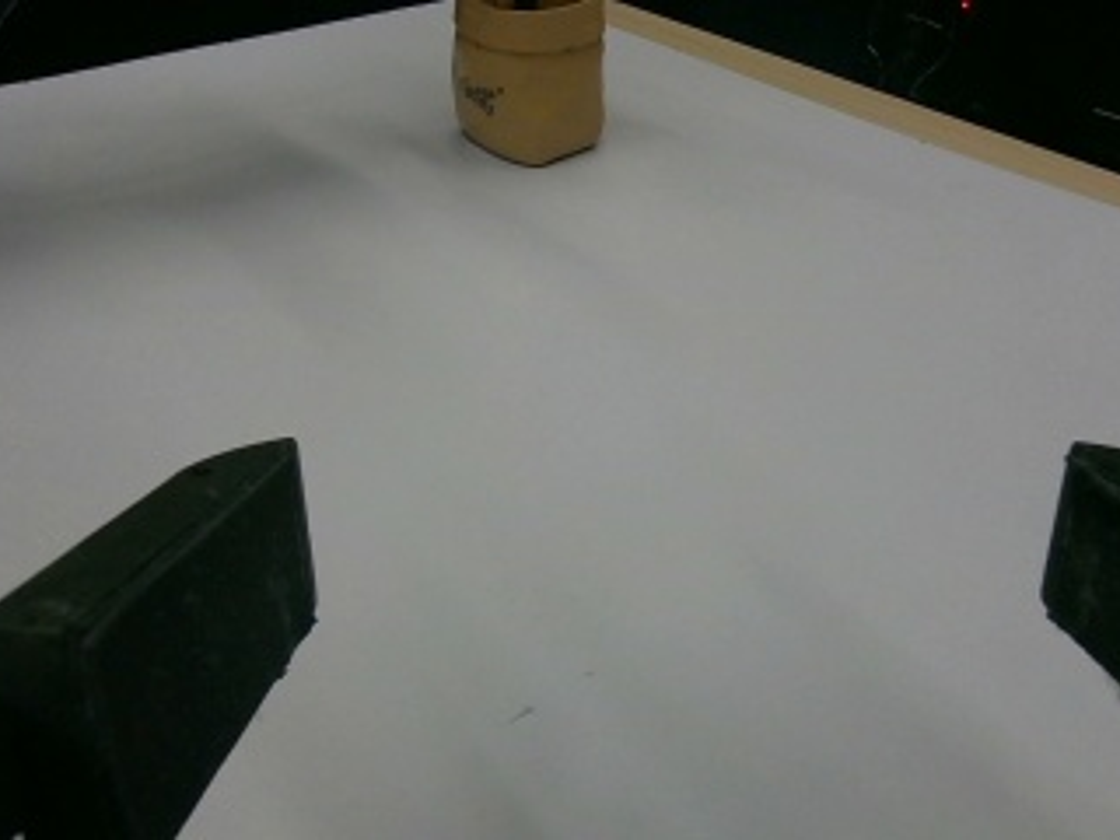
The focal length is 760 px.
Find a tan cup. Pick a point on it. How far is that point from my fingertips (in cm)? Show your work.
Where the fingertips would meet: at (671, 463), depth ≈ 11.2 cm
Tan cup: at (526, 50), depth ≈ 35.8 cm
Ahead = object depth - fingertip depth = 35.8 - 11.2 = 24.6 cm
Right of the fingertips ≈ -4.9 cm
Down from the fingertips ≈ -18.1 cm
Distance = sqrt(ahead^2 + right^2 + down^2) = sqrt(24.6^2 + (-4.9)^2 + (-18.1)^2) = 30.9 cm
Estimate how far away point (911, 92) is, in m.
1.845
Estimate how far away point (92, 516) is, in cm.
22.6
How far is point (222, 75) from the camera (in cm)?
49.2
